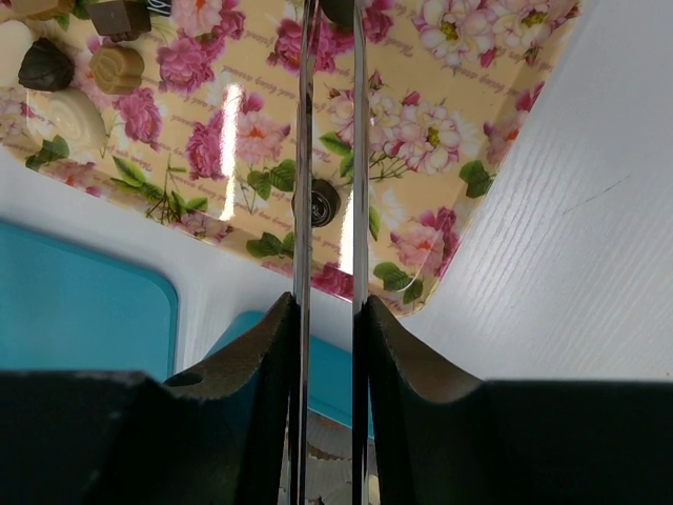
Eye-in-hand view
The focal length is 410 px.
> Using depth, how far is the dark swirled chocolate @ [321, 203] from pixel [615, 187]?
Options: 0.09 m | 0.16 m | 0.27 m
0.16 m
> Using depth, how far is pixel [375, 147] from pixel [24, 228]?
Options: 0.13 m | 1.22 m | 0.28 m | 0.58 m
0.28 m
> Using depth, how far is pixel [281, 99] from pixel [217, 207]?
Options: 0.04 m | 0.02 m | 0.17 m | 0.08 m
0.08 m
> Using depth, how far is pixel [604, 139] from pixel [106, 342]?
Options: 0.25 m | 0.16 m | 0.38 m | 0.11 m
0.38 m
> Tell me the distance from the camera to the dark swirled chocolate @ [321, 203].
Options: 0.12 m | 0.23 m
0.23 m
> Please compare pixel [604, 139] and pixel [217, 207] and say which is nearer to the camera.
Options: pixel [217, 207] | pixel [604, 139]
pixel [604, 139]
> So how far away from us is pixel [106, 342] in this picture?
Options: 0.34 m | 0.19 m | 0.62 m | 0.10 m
0.34 m
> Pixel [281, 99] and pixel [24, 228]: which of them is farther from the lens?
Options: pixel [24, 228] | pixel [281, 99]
pixel [24, 228]
